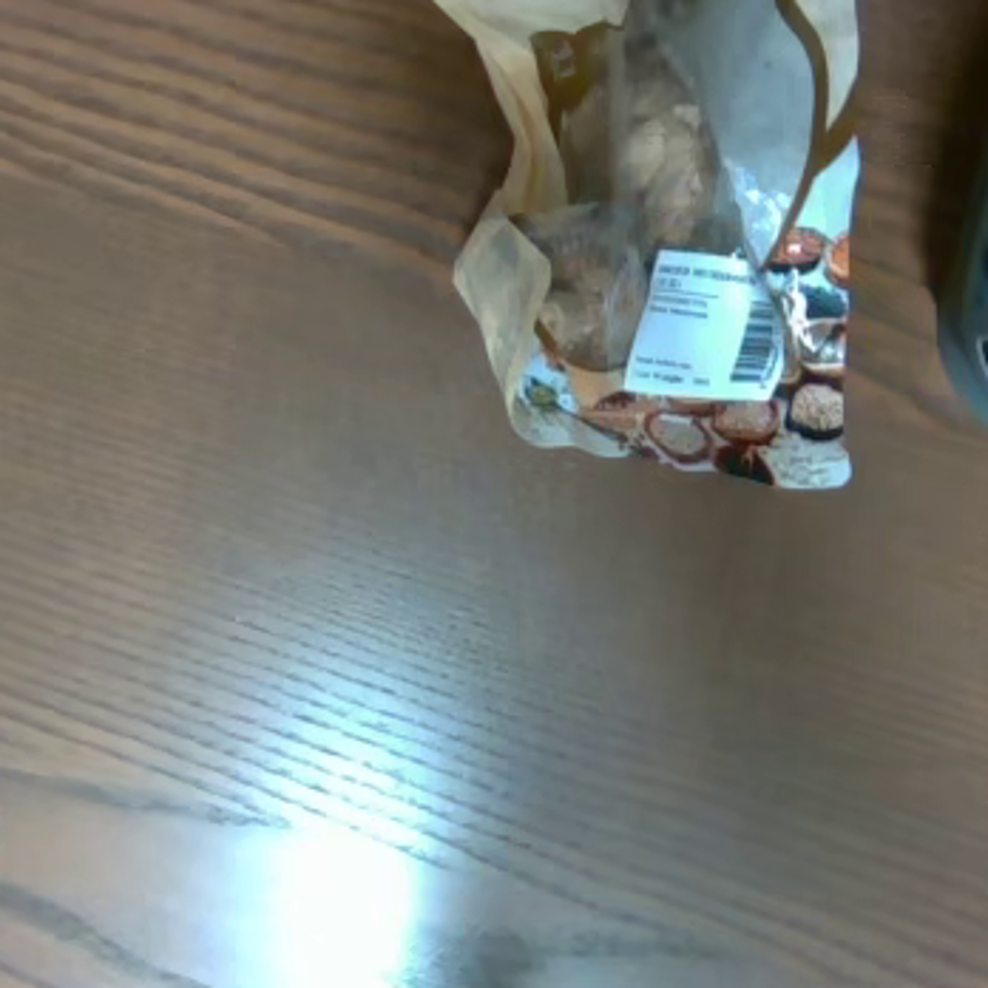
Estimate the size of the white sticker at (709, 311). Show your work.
True size ≈ 4.0 cm
Endpoints: (701, 400), (715, 256)
Size in pixels = √((715 - 701)² + (400 - 256)²) = 145 px
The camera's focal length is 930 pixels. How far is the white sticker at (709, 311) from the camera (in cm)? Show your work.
Depth = focal length · true size / size in pixels = 930 · 4.0 / 145 = 25.7 cm
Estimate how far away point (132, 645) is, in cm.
30.2
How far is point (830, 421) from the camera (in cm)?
28.0
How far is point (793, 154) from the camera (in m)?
0.263
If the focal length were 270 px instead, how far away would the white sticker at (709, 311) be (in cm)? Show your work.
Depth = focal length · true size / size in pixels = 270 · 4.0 / 145 = 7.4 cm
